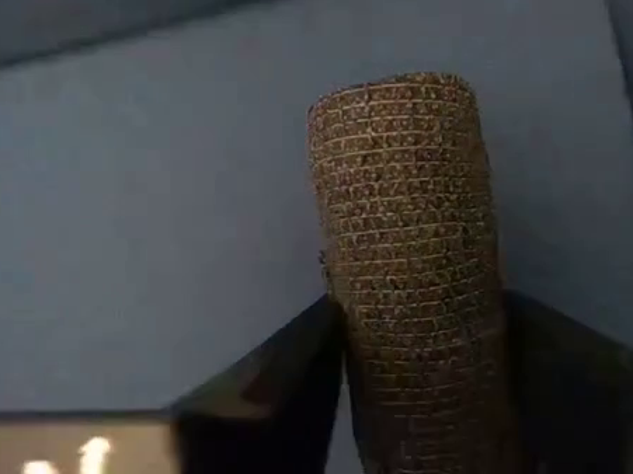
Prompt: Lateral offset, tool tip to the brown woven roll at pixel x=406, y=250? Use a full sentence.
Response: To be in line with the brown woven roll at pixel x=406, y=250, the fingertips should slide 4 millimeters to the left.

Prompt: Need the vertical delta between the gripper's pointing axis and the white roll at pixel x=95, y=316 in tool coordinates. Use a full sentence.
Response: I don't see any white roll in this image.

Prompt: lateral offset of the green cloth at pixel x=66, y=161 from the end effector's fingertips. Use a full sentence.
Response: There isn't a green cloth in this view.

